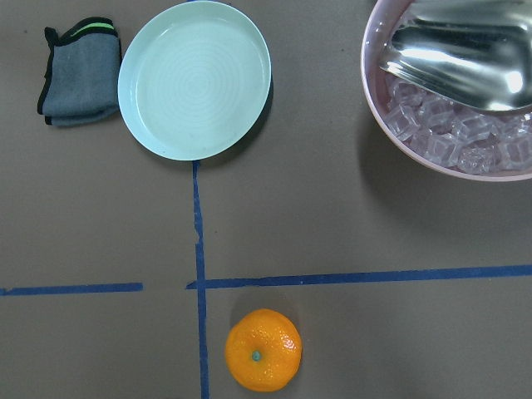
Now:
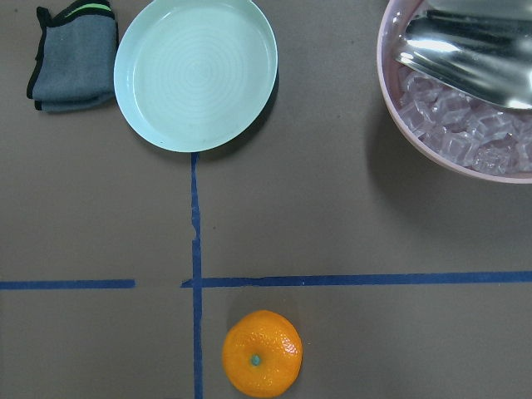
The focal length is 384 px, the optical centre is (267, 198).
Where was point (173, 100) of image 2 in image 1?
[174, 112]
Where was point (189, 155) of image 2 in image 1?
[191, 163]
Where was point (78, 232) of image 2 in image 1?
[88, 239]
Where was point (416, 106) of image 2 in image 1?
[402, 111]
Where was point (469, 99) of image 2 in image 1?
[452, 102]
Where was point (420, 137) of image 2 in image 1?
[407, 140]
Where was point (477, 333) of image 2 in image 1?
[470, 327]
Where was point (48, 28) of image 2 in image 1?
[56, 47]
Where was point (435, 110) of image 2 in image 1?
[421, 113]
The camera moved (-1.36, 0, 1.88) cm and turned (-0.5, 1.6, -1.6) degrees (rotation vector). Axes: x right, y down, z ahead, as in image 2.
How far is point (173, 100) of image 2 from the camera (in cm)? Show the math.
Same point in image 1: (174, 112)
Lens distortion: small
Corrected for the turn = (174, 112) rotated by (0.5, -1.6, 1.6) degrees = (165, 105)
Shift in x = 165 - 173 = -8 px, too small to triangulate
Depth by eye ≈ 43.3 cm
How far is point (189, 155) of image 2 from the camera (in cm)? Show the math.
Same point in image 1: (191, 163)
Lens distortion: small
Corrected for the turn = (191, 163) rotated by (0.5, -1.6, 1.6) degrees = (181, 157)
Shift in x = 181 - 189 = -8 px, too small to triangulate
Depth by eye ≈ 42.7 cm
